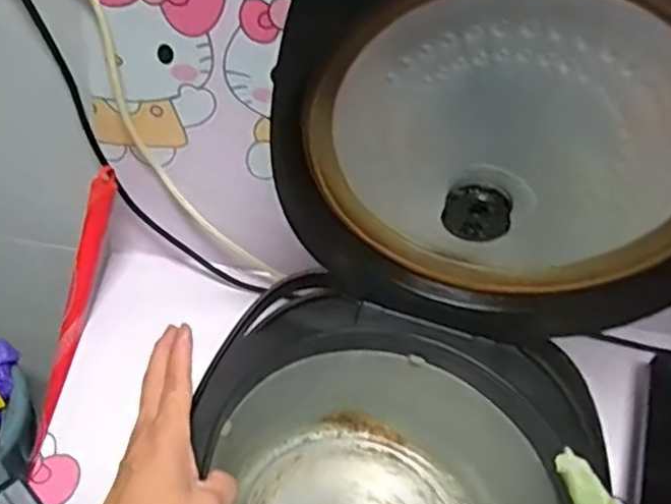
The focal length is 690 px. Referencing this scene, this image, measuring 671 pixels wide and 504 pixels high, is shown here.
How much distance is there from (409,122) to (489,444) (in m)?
0.263

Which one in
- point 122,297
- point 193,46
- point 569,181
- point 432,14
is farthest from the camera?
point 122,297

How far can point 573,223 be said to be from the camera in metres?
0.458

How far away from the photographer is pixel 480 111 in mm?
407

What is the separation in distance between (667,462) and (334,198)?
0.368 metres

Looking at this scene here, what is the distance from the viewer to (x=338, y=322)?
0.508 metres

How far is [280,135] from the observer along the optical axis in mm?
416

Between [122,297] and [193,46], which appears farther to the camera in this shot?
[122,297]

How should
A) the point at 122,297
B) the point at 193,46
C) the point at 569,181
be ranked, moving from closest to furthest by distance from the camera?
the point at 569,181
the point at 193,46
the point at 122,297

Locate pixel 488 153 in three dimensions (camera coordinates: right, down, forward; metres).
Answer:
(0.086, -0.057, 0.426)

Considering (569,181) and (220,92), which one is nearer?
(569,181)

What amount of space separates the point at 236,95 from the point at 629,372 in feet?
1.500

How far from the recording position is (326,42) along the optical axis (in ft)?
1.215

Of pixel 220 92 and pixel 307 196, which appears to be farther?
pixel 220 92

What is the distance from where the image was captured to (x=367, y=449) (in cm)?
55.9

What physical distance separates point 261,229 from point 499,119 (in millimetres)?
321

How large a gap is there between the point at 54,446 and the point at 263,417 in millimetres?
197

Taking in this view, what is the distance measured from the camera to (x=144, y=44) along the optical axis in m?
0.528

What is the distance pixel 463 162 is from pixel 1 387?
1.807ft

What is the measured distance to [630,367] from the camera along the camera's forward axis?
0.716 m

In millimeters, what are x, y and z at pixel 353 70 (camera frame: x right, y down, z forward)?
(7, -101, 396)

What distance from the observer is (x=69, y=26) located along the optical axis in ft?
1.703

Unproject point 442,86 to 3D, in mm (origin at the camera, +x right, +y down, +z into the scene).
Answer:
(56, -91, 400)
